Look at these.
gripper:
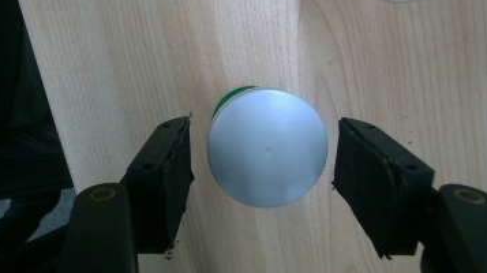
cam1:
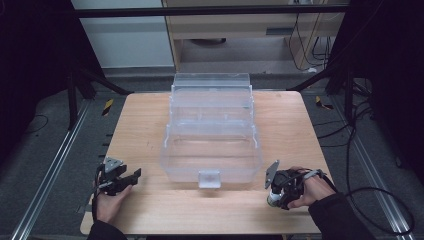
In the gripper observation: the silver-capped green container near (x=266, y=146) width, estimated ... 0.038 meters.
